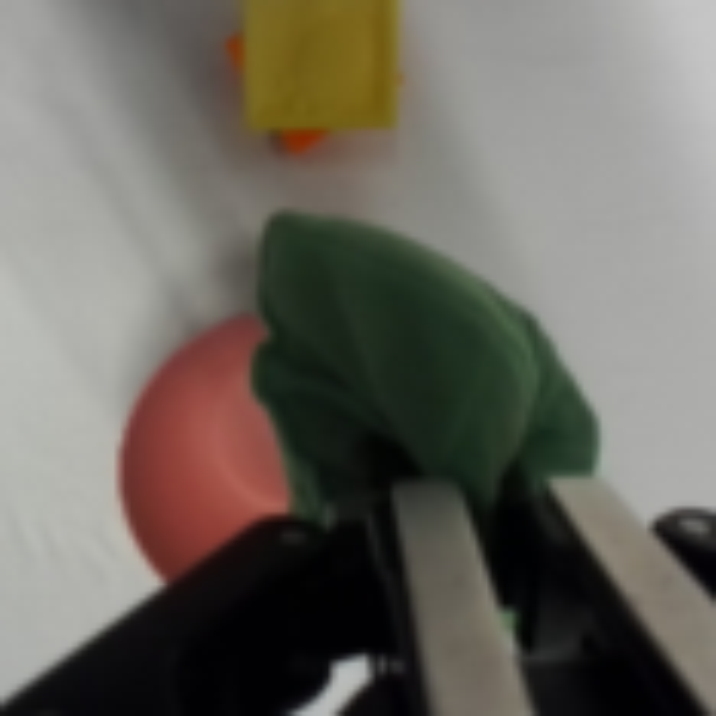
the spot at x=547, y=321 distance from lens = 41 centimeters
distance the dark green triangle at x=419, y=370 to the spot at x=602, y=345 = 31 centimeters
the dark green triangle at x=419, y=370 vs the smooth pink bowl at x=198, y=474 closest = the dark green triangle
